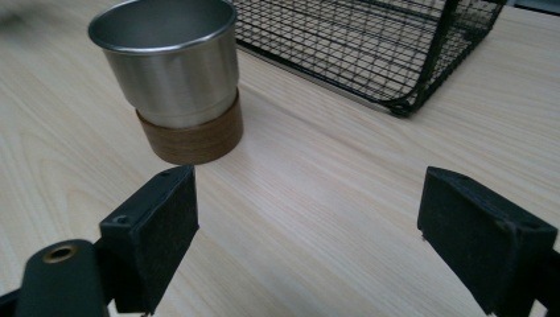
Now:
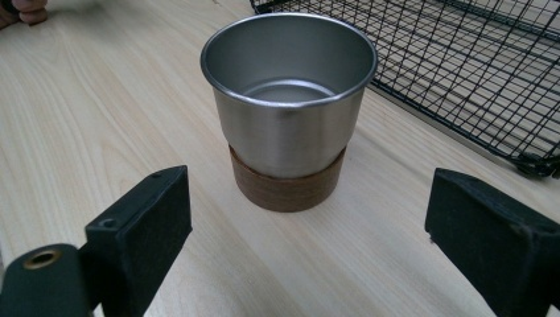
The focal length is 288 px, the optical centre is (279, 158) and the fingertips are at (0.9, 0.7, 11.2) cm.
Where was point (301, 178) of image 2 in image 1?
[200, 126]
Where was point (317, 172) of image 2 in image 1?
[214, 118]
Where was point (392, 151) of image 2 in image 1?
[292, 110]
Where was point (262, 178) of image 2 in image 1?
[163, 131]
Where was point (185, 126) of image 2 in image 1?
[106, 111]
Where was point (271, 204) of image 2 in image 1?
[179, 157]
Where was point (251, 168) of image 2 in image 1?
[156, 124]
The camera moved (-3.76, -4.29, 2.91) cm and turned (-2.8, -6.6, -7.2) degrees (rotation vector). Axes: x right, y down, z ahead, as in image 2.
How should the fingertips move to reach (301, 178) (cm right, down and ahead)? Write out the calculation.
Same point in image 1: (200, 126)
Lens distortion: small
Without the rotation = (200, 126) rotated by (2.8, 6.6, 7.2) degrees = (240, 105)
Shift in y = 105 - 178 = -73 px
Pixels from centre = 105 - 158 = -53 px
Depth = (focal length × move down - pixels from centre × move ahead) / shift = (288 × (-4.29) - (-53) × 2.91) / (-73) = (-1235.52 - (-154.23)) / (-73) = -1081.29 / (-73) = 14.8 cm
Right of the camera = (x - centre x) × depth / focal length = (301 - 279) × 14.8 / 288 = 1.1 cm
Down from the camera = (y - centre y) × depth / focal length = (178 - 158) × 14.8 / 288 = 1.0 cm
From the fingertips = (right, down, depth) - fingertips = (1.1, 1.0, 14.8) - (0.9, 0.7, 11.2) = (0.2, 0.3, 3.6) cm
Between the fingers? no
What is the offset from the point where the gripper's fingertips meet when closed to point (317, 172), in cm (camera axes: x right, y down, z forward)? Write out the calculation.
Same point in image 1: (214, 118)
Lens distortion: small
Without the rotation = (214, 118) rotated by (2.8, 6.6, 7.2) degrees = (254, 99)
Shift in y = 99 - 172 = -73 px
Pixels from centre = 99 - 158 = -59 px
Depth = (focal length × move down - pixels from centre × move ahead) / shift = (288 × (-4.29) - (-59) × 2.91) / (-73) = (-1235.52 - (-171.69)) / (-73) = -1063.83 / (-73) = 14.6 cm
Right of the camera = (x - centre x) × depth / focal length = (317 - 279) × 14.6 / 288 = 1.9 cm
Down from the camera = (y - centre y) × depth / focal length = (172 - 158) × 14.6 / 288 = 0.7 cm
From the fingertips = (right, down, depth) - fingertips = (1.9, 0.7, 14.6) - (0.9, 0.7, 11.2) = (1.0, 0.0, 3.4) cm
Between the fingers? no
